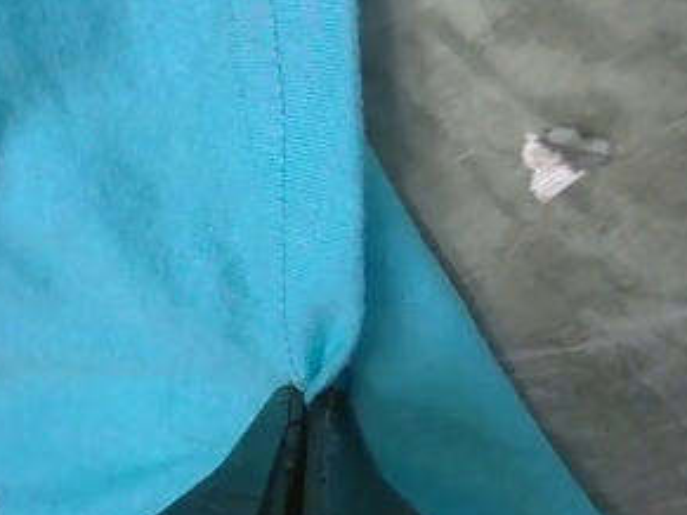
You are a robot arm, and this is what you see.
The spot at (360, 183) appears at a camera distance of 5 inches.
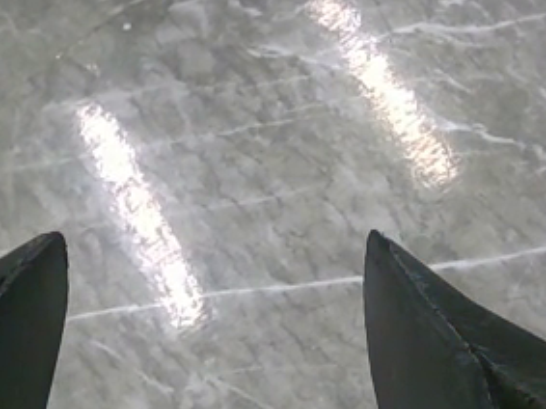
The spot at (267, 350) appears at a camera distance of 13 inches.
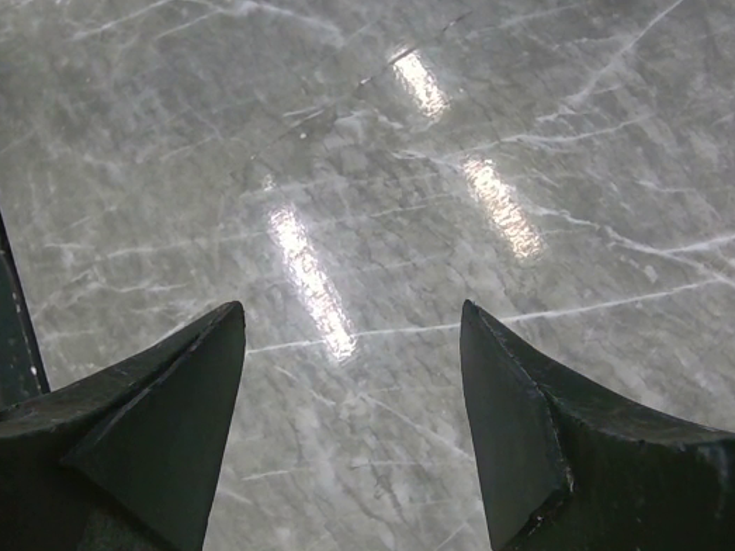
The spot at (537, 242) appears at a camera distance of 12 inches.
